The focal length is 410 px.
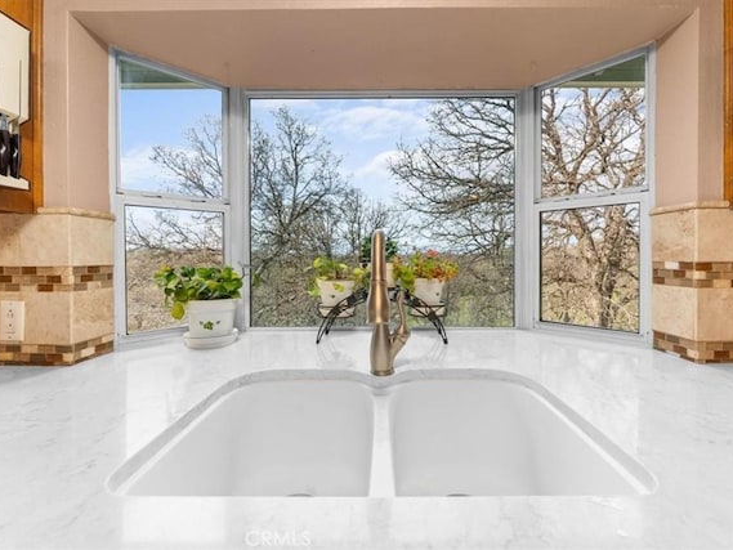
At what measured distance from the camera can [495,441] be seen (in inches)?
45.2

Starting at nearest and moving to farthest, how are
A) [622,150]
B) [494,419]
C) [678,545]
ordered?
[678,545] → [494,419] → [622,150]

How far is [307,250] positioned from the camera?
5.84 ft

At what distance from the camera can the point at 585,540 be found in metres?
0.46

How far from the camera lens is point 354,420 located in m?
1.18

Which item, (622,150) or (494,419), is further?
(622,150)

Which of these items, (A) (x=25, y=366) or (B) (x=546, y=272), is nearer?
(A) (x=25, y=366)

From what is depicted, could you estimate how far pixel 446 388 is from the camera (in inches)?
47.1

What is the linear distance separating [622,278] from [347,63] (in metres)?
1.29

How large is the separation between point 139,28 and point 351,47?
67 centimetres

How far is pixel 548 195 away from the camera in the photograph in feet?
5.58

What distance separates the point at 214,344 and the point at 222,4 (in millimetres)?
1076

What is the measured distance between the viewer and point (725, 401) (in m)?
0.90

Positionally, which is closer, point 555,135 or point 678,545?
point 678,545

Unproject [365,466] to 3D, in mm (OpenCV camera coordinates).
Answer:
(-3, 509, 1098)

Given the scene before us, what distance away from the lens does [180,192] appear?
166 cm

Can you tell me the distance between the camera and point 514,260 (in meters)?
1.76

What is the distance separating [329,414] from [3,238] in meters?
1.09

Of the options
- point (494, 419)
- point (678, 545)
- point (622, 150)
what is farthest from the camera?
point (622, 150)

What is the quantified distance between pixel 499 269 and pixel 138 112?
1.55 metres

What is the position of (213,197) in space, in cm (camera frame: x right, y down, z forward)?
(-63, -32, 172)

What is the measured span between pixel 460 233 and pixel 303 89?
2.95ft

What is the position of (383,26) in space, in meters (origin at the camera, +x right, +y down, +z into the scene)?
(0.05, -0.77, 1.29)
